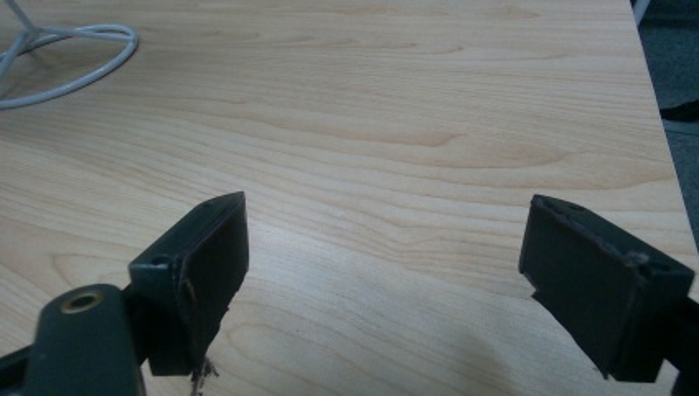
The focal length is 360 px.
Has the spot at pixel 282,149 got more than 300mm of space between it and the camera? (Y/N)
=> N
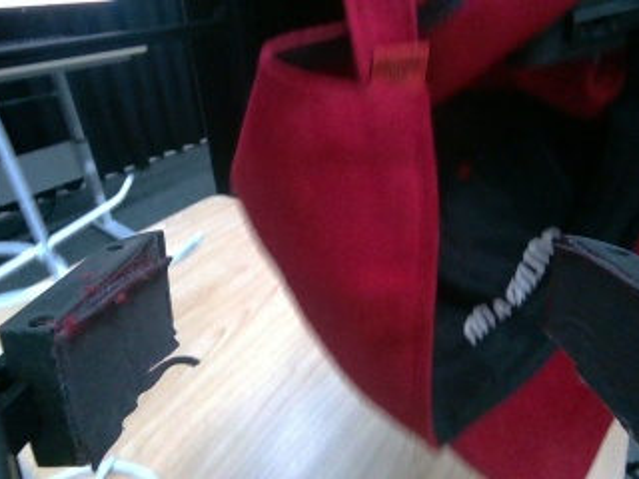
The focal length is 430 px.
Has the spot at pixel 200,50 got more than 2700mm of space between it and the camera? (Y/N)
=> N
